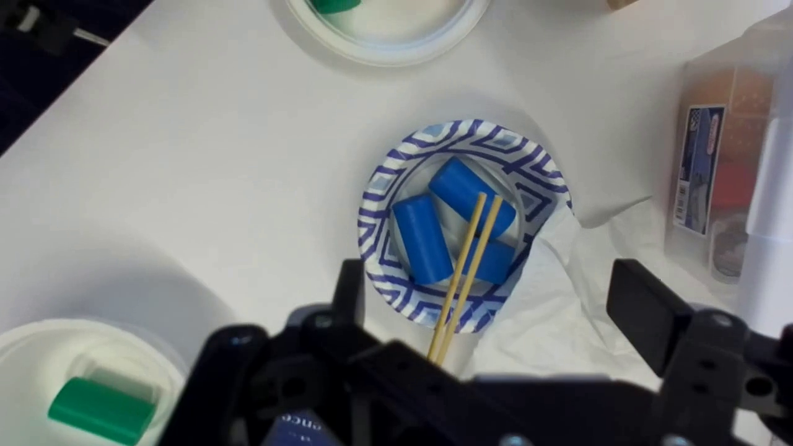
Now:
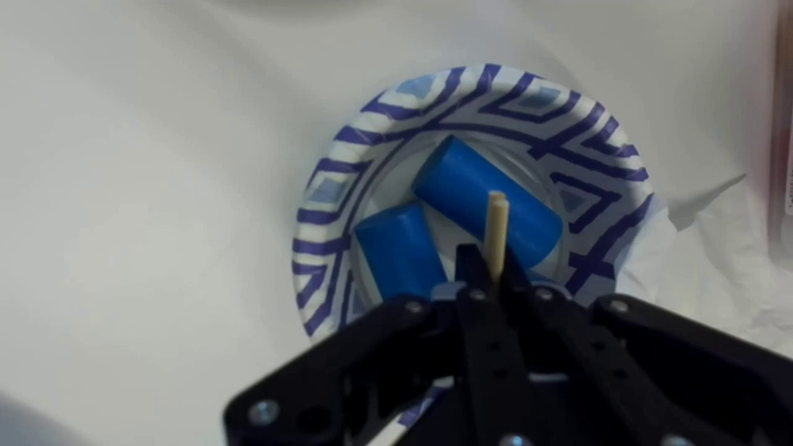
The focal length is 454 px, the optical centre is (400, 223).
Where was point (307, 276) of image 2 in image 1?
[365, 228]
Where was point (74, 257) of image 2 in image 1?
[238, 204]
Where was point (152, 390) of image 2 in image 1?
[269, 285]
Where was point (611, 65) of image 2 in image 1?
[562, 120]
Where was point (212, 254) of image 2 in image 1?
[311, 210]
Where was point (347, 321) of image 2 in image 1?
[384, 257]
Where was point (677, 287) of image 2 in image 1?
[597, 264]
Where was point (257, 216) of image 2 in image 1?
[338, 191]
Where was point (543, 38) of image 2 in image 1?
[519, 100]
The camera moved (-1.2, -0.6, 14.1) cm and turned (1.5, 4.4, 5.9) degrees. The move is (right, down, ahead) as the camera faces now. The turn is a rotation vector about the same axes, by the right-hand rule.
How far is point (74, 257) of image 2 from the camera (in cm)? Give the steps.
In image 1: (238, 204)
Lens distortion: small
With the camera's turn undone = (238, 204) rotated by (-1.5, -4.4, -5.9) degrees = (197, 235)
Disparity in x = 197 - 74 = 123 px
Pixels from centre = 197 - 400 = -203 px
Depth = (focal length · move right - pixels from centre · move ahead) / disparity = (454 · (-1.2) - (-203) · 14.1) / 123 = (-544.8 - (-2862.3)) / 123 = 2317.5 / 123 = 18.8 cm
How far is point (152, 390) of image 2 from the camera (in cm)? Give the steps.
In image 1: (269, 285)
Lens distortion: small
With the camera's turn undone = (269, 285) rotated by (-1.5, -4.4, -5.9) degrees = (238, 314)
Disparity in x = 238 - 152 = 86 px
Pixels from centre = 238 - 400 = -162 px
Depth = (focal length · move right - pixels from centre · move ahead) / disparity = (454 · (-1.2) - (-162) · 14.1) / 86 = (-544.8 - (-2284.2)) / 86 = 1739.4 / 86 = 20.2 cm
